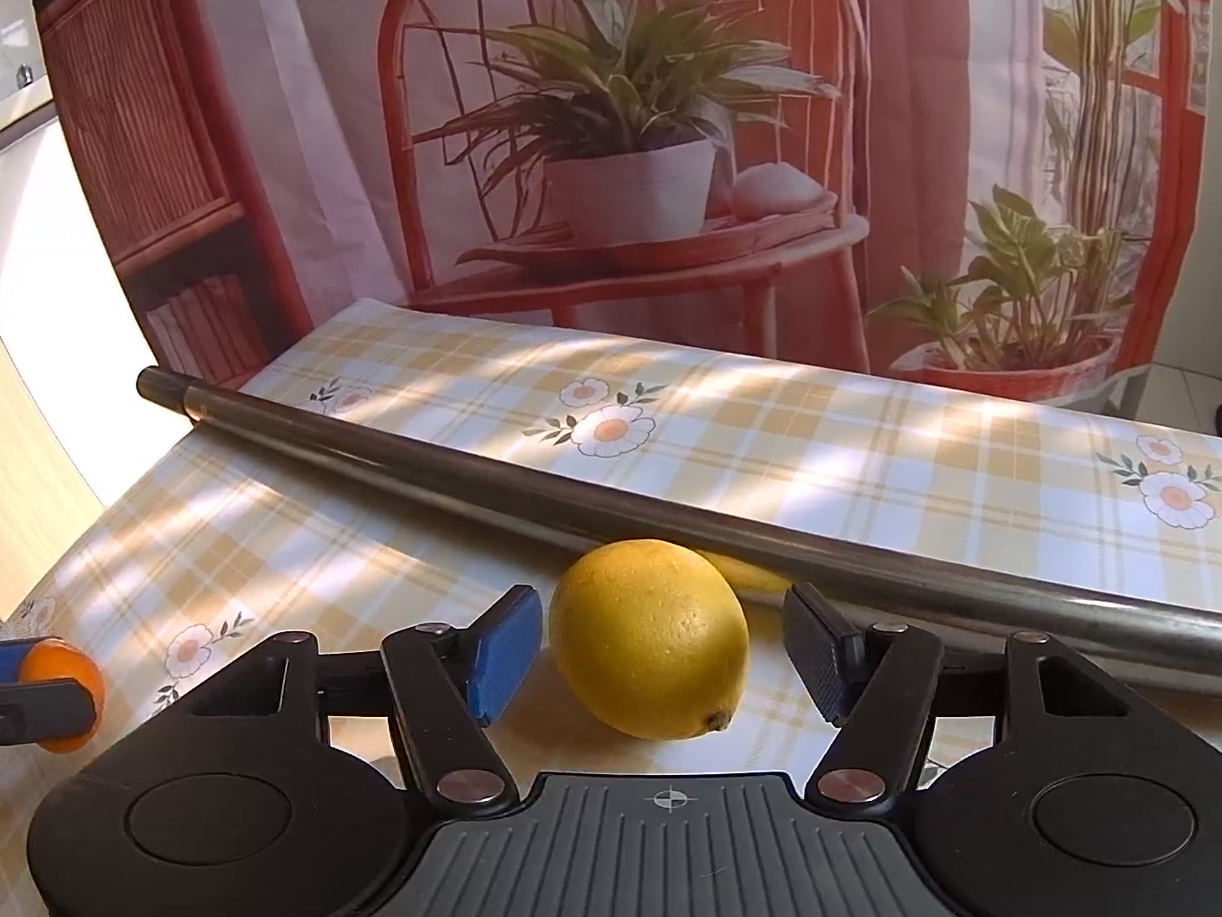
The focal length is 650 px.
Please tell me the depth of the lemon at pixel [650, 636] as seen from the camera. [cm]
16.4cm.
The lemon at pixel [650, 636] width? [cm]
Somewhere near 5.9cm.
